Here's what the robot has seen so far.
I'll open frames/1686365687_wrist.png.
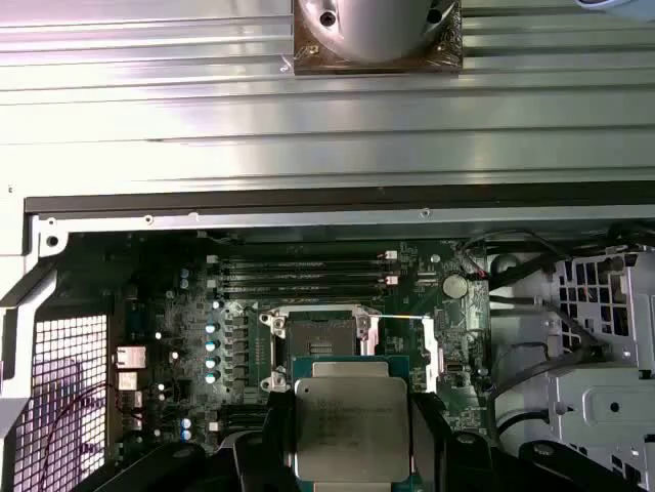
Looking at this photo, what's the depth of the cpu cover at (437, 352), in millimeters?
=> 288 millimeters or so.
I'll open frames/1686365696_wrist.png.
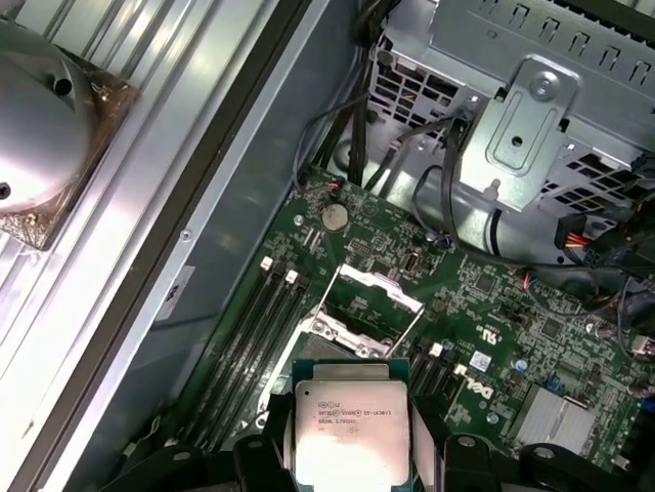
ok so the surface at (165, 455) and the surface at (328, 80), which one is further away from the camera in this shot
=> My answer is the surface at (328, 80).
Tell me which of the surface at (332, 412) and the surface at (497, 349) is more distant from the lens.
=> Farther: the surface at (497, 349)
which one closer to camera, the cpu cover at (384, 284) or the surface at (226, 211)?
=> The surface at (226, 211), I think.
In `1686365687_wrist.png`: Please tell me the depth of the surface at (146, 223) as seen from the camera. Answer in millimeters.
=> 201 millimeters or so.
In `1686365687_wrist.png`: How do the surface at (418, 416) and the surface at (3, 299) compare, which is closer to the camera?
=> Closer: the surface at (418, 416)
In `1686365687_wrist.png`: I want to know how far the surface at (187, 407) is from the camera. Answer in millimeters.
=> The depth is 338 millimeters.
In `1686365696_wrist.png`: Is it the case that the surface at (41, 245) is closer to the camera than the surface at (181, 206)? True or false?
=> False.
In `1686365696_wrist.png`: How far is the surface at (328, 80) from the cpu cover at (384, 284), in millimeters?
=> Best guess: 149 millimeters.
